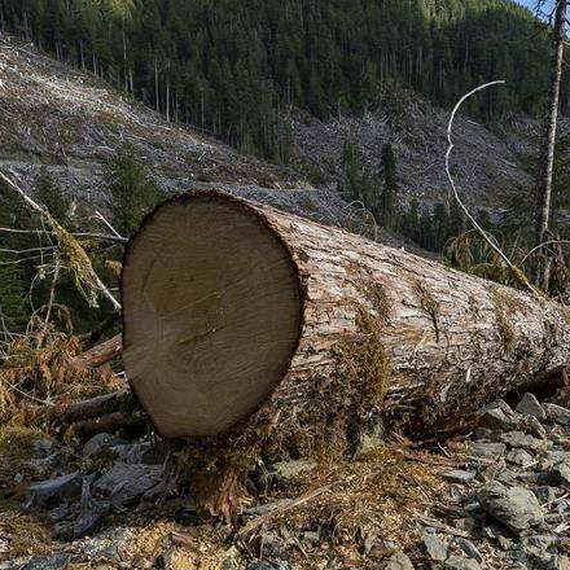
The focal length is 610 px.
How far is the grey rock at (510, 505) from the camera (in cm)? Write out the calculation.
Edges: (482, 487), (538, 523)
Real size ≈ 36.8 cm
Size in pixels = √((538 - 482)² + (523 - 487)²) = 67 px
Distance = focal length × real size / size in pixels = 610 × 36.8 / 67 = 335.0 cm
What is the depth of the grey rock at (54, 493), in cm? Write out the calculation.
Edges: (26, 499), (82, 484)
Real size ≈ 38.5 cm
Size in pixels = √((82 - 26)² + (499 - 484)²) = 58 px
Distance = focal length × real size / size in pixels = 610 × 38.5 / 58 = 404.9 cm
